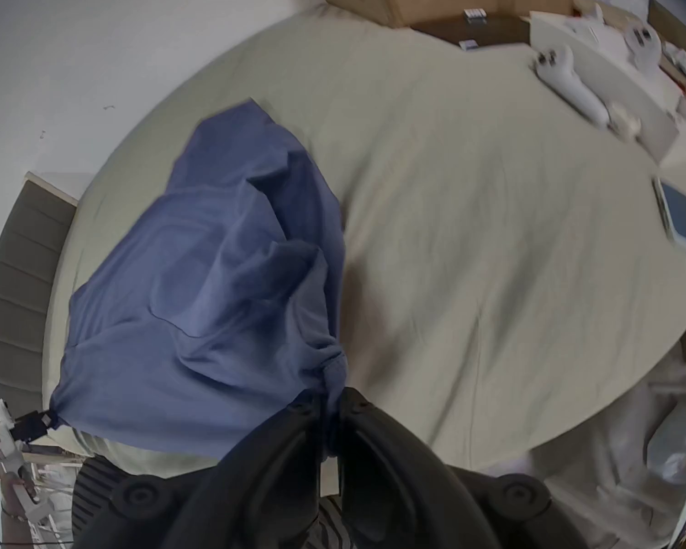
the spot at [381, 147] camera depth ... 9.0 inches
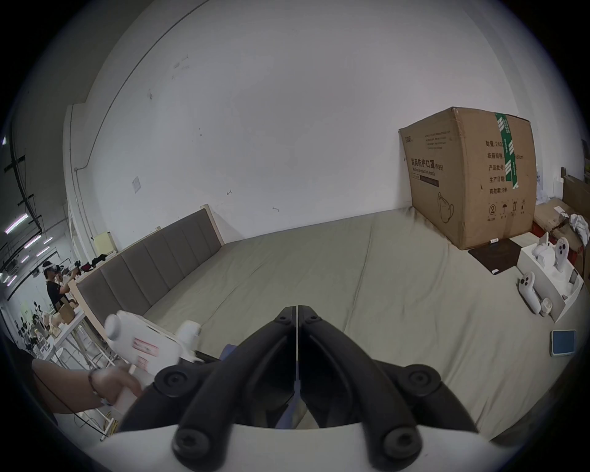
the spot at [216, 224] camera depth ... 56.0 inches
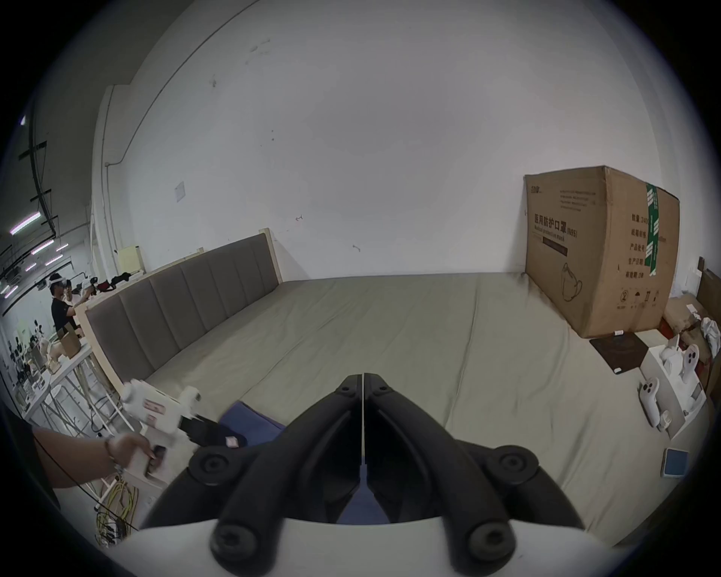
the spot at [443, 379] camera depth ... 17.2 inches
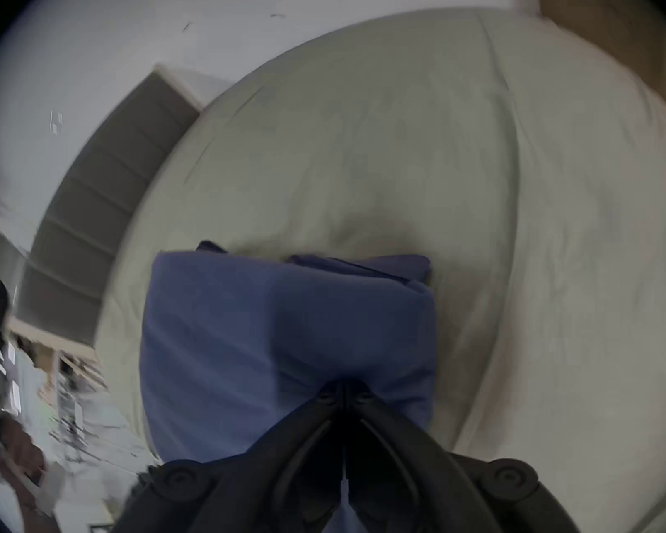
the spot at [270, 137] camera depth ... 9.0 inches
